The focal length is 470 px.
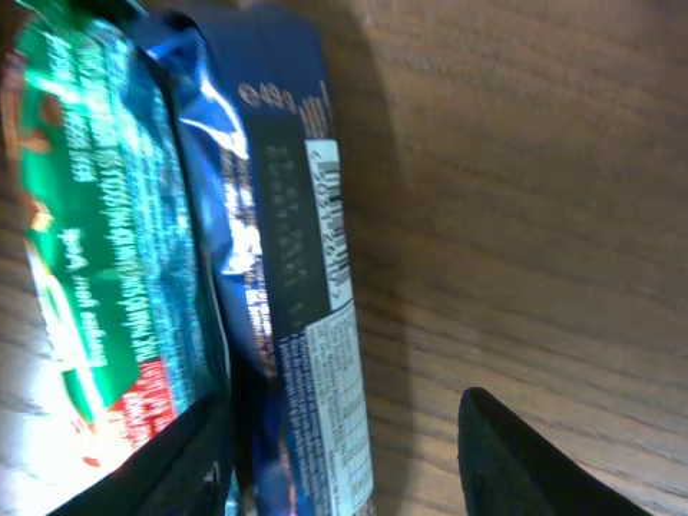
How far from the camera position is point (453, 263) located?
107 mm

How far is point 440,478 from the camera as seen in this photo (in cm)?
11.9

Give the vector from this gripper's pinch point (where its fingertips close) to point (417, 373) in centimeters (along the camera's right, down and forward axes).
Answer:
(1.9, -0.6, 1.8)

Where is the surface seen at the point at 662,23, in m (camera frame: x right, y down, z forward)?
(0.065, -0.048, 0.094)

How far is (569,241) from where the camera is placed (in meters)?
0.105

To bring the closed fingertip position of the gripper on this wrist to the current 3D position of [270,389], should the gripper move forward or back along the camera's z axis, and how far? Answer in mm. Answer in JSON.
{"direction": "back", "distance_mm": 19}

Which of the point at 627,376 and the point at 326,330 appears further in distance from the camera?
the point at 627,376

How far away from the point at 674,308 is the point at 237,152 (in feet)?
0.340

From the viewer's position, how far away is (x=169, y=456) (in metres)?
0.068

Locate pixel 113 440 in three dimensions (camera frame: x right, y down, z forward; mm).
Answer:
(-40, 31, 79)

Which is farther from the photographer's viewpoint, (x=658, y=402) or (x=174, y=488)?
(x=658, y=402)

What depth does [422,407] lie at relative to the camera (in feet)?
0.377

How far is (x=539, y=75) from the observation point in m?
0.097

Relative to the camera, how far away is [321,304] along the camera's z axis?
0.259 feet

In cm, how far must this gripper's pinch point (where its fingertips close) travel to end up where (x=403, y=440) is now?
3.0

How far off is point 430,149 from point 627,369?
7.1cm

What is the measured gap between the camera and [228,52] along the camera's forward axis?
0.227ft

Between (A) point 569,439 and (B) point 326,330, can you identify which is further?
(A) point 569,439

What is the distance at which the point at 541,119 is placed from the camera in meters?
0.099

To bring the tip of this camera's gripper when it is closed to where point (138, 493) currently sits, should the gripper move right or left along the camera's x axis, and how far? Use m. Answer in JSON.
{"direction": "left", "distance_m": 0.025}

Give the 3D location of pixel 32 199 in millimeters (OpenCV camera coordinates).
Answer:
(-48, -9, 71)

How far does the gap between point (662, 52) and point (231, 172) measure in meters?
0.092

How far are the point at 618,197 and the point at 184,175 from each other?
0.091m

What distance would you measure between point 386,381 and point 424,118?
62mm

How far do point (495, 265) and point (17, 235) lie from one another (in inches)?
4.43
